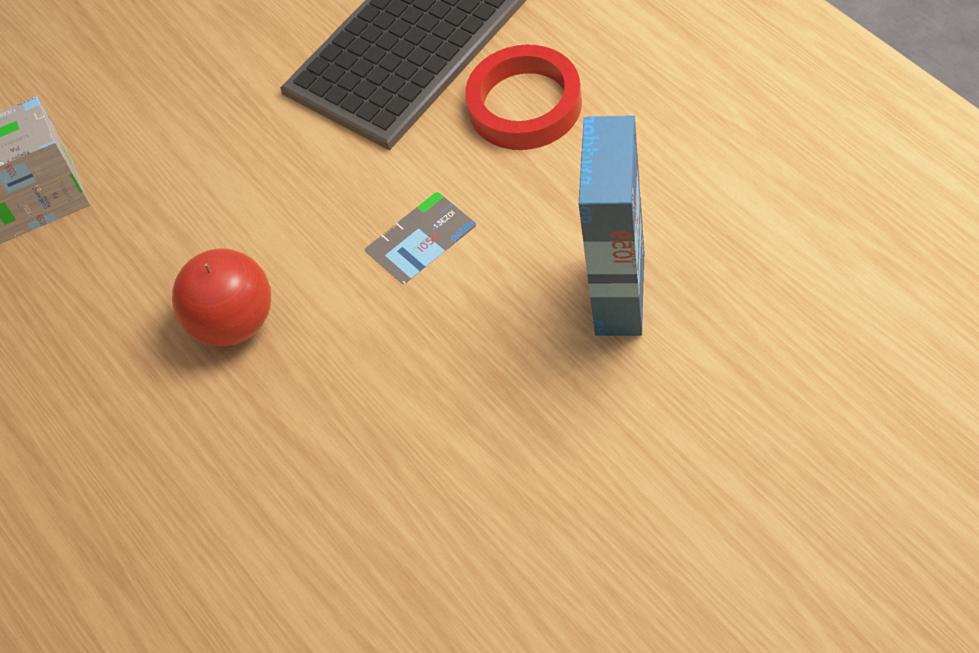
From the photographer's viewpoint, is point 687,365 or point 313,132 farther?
point 313,132

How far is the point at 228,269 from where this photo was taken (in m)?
1.27

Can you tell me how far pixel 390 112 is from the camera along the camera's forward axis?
1.41 m

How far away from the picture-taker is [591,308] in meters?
1.24

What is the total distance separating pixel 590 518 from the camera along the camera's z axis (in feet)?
3.90

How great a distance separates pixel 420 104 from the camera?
1.41 m

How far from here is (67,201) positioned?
1.40 metres

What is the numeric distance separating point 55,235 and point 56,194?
1.53 inches

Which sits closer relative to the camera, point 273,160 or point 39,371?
point 39,371

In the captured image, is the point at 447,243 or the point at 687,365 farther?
the point at 447,243

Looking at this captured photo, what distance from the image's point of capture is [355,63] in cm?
145.0

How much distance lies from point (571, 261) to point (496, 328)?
89mm

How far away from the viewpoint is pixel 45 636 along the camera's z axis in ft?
3.91

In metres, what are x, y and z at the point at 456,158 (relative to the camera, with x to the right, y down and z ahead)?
(-0.030, -0.150, 1.392)

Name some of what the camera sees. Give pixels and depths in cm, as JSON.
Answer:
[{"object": "card", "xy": [420, 237], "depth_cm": 134.9}, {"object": "box", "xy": [613, 224], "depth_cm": 114.2}]

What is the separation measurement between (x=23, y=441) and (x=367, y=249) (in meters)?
0.33

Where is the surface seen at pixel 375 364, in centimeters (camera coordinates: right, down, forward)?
(-9.4, 3.1, 128.6)

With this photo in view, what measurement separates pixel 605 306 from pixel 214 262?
31.9 cm
